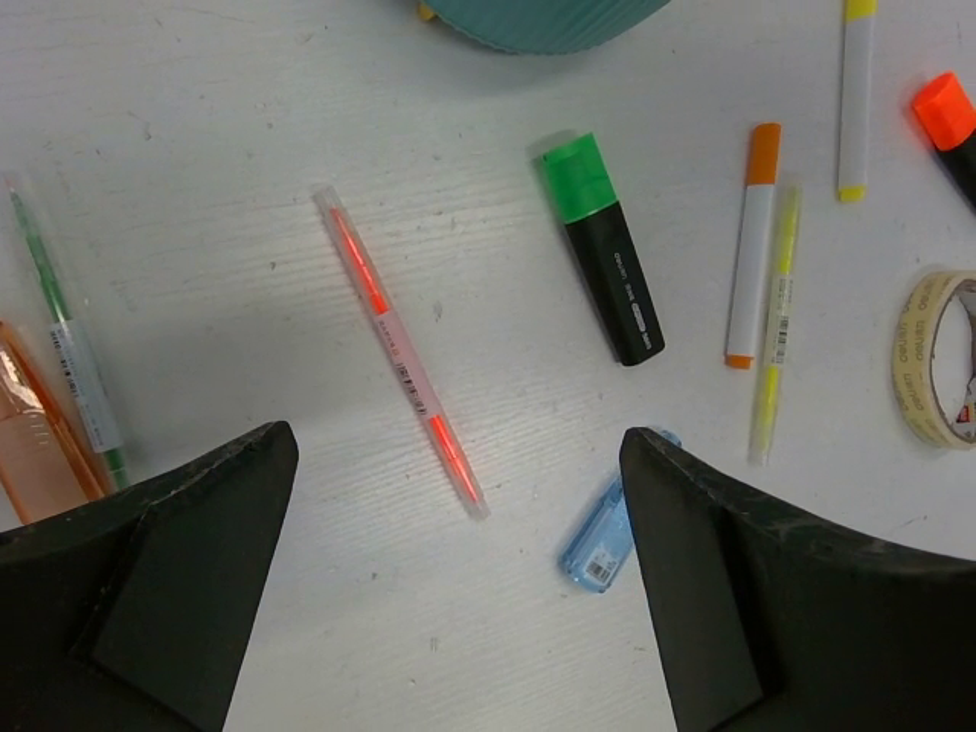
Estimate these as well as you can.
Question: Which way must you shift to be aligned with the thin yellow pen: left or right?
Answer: Right.

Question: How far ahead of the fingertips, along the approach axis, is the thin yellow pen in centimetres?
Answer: Around 14.8cm.

